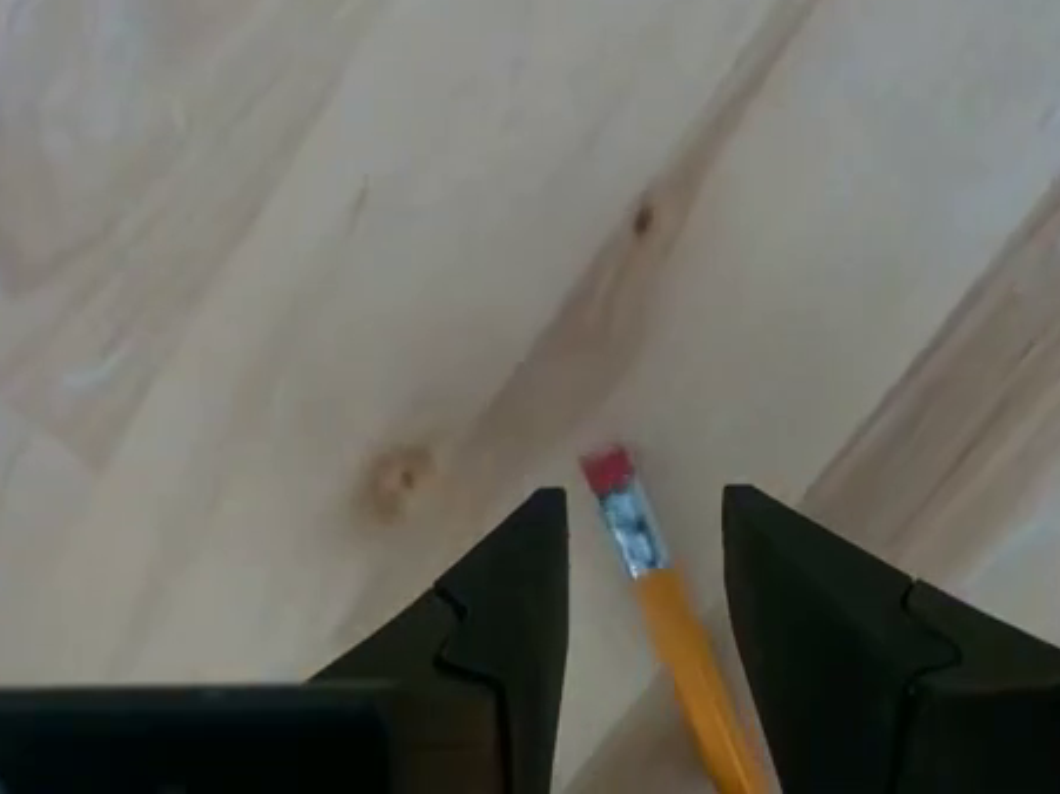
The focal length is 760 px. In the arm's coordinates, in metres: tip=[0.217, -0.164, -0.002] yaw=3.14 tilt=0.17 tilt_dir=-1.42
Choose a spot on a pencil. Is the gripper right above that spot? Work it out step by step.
Pencil: pixel (661, 618)
Spot straight below the gripper: (633, 483)
Error right in the picture ~ 0.005 m
Error up in the picture ~ -0.022 m
Picture right, in the arm's axes = (cos(yaw), sin(yaw)) = (cos(3.14), sin(3.14)) = (-1.000, 0.002)
Picture up, in the arm's axes = (-sin(yaw), cos(yaw)) = (-0.002, -1.000)
Move = error right * picture right + error up * picture up = 0.005 * (-1.000, 0.002) + (-0.022) * (-0.002, -1.000) = (-0.005, 0.022) m
Target = tip + move = (0.217, -0.164) + (-0.005, 0.022) = (0.212, -0.142) m
Distance to move = sqrt((-0.005)**2 + 0.022**2) = 0.023 m
Lined up (within 0.02 m)? 0.023 >= 0.02, so no
